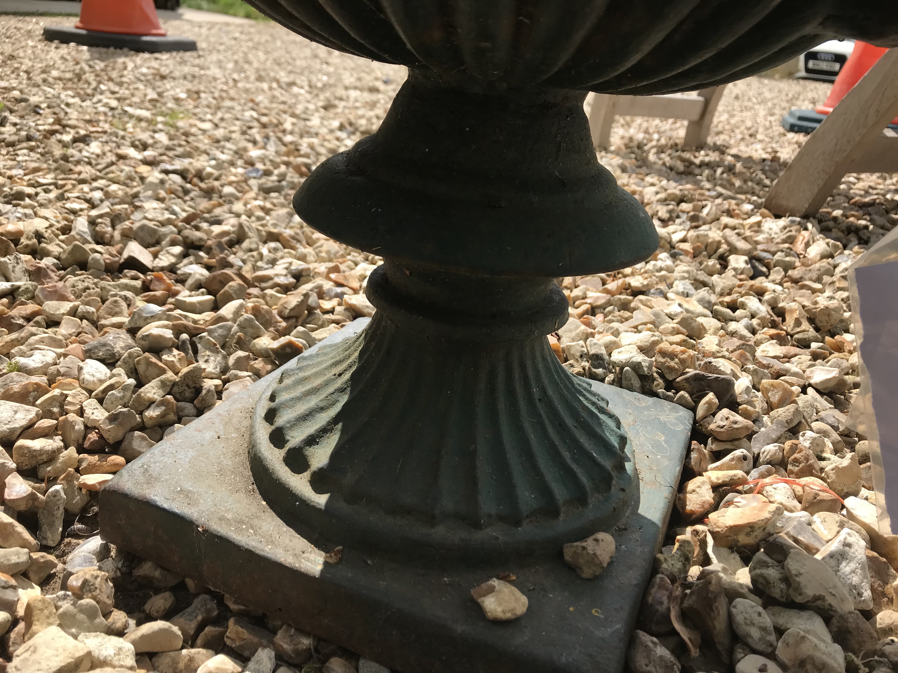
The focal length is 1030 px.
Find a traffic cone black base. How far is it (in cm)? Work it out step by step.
Pixel: (118, 40)
Edges: (44, 33), (195, 46)
Span in the image = sqrt((195 - 44)**2 + (46 - 33)**2) = 152 px
True span ~ 42.0 cm
Distance from the camera = focal length * true span / span in the image = 1030 * 42.0 / 152 = 284.6 cm
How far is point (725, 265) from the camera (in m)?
1.985
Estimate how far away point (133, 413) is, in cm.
148.9
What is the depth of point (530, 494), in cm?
135.0
